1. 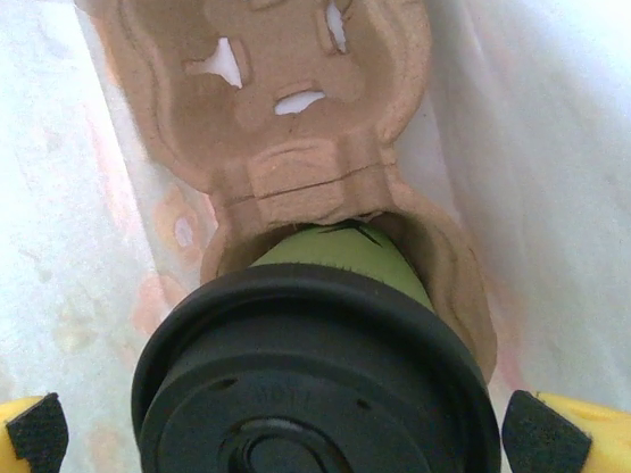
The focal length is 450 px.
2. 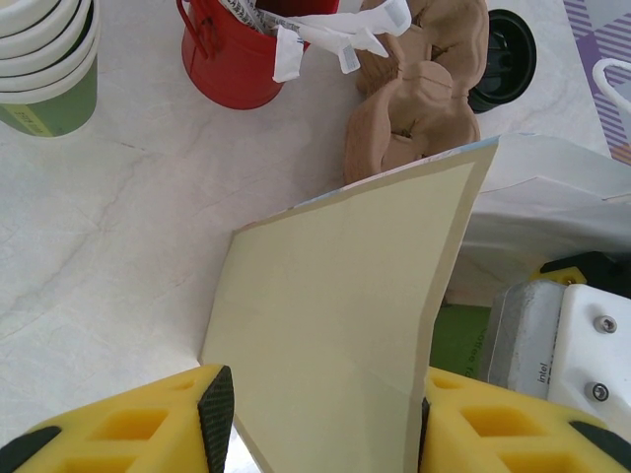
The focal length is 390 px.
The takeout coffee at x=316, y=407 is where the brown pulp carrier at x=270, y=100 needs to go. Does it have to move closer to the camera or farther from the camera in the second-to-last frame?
closer
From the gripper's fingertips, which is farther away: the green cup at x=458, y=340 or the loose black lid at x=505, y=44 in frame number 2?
loose black lid
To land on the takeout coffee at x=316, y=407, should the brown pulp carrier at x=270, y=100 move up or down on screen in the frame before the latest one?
down
